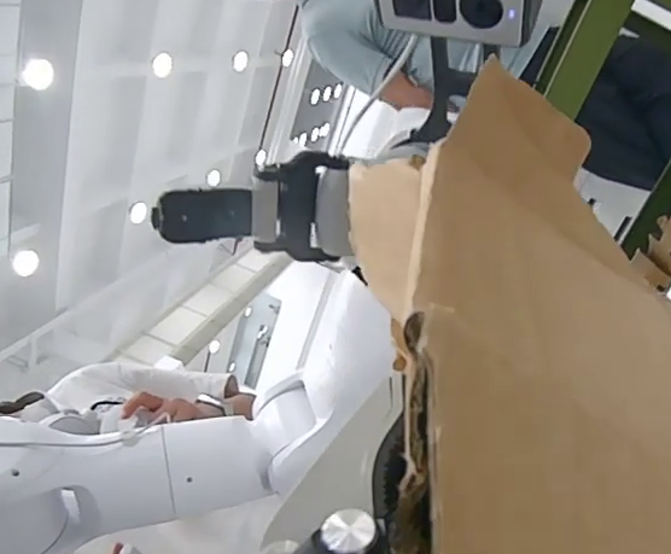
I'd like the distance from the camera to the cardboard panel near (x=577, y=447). The distance between the lens and the cardboard panel near (x=577, y=447) is 7.5 cm.
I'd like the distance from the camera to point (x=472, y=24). The distance between the lens and point (x=472, y=24) is 23.9 cm.
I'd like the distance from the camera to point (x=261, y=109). The distance between the lens and point (x=261, y=109) is 702.5 cm.
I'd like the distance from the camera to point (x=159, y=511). The distance between the lens and point (x=159, y=511) is 52.1 cm.
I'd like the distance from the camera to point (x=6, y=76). The distance between the lens and point (x=6, y=76) is 446.4 cm.
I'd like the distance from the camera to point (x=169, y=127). The distance between the lens and point (x=169, y=127) is 586.8 cm.
